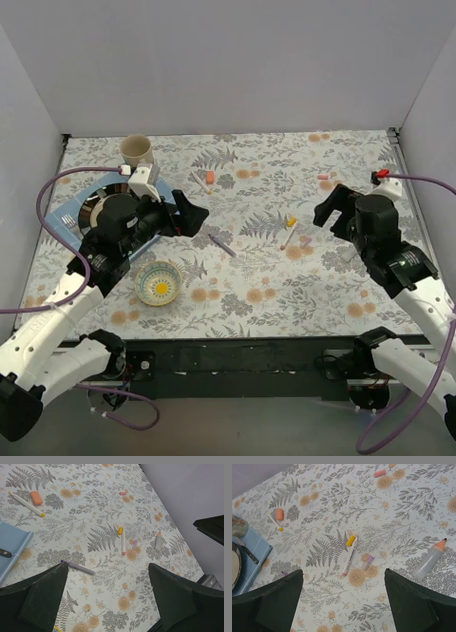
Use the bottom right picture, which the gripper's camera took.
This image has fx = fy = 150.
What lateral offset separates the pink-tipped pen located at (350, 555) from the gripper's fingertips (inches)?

0.6 inches right

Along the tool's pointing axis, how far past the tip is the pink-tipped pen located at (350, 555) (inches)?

6.2 inches

